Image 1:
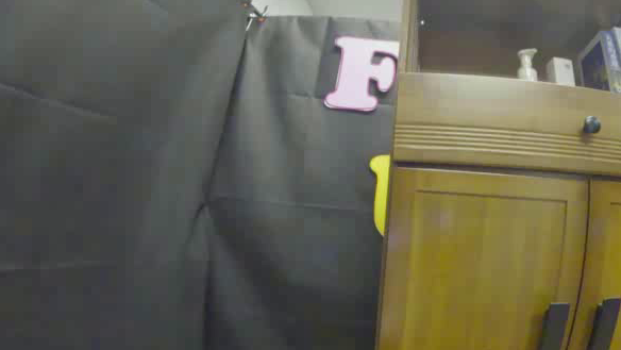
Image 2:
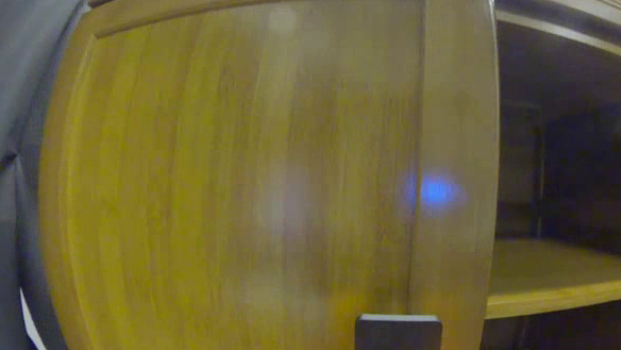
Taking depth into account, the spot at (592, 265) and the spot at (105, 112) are 43 centimetres apart.
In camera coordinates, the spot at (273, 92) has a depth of 16 centimetres.
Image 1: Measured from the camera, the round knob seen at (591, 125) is 36 centimetres away.
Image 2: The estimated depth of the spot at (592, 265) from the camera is 24 centimetres.
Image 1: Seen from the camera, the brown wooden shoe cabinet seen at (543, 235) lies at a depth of 38 centimetres.
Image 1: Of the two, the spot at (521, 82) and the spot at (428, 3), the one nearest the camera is the spot at (521, 82).
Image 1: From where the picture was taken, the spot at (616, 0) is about 47 centimetres away.
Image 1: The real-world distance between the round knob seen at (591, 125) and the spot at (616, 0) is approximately 55 centimetres.
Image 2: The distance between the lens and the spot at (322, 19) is 15 centimetres.
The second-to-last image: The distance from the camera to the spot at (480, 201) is 42 centimetres.
